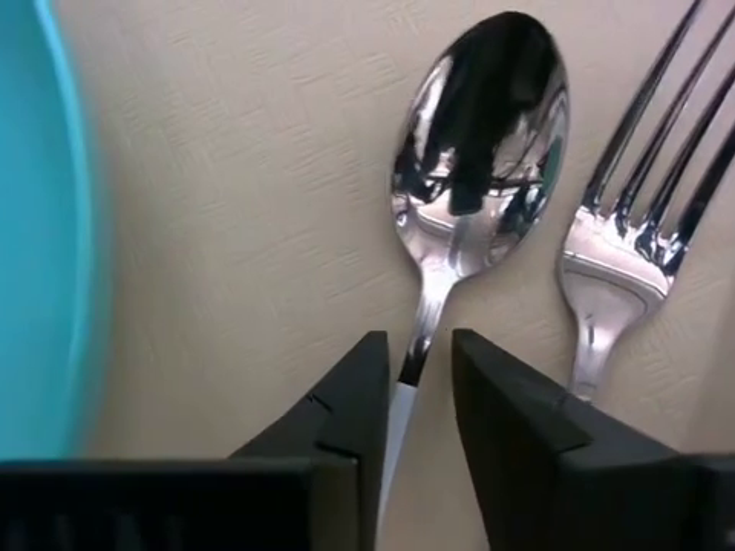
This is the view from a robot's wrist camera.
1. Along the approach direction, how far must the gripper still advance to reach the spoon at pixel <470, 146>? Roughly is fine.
8 mm
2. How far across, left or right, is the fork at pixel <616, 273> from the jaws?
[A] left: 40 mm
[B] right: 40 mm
B
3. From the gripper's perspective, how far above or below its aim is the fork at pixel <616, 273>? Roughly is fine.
Up: 18 mm
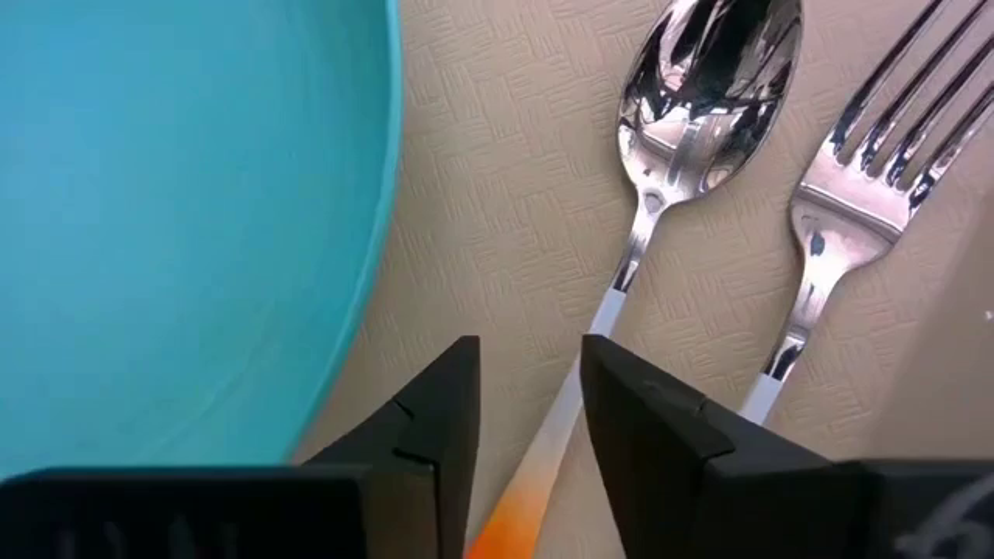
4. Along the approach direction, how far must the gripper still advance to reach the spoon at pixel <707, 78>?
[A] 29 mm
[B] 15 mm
A
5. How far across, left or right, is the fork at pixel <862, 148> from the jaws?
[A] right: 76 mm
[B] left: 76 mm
A
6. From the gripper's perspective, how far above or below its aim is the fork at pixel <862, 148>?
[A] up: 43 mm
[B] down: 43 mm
A
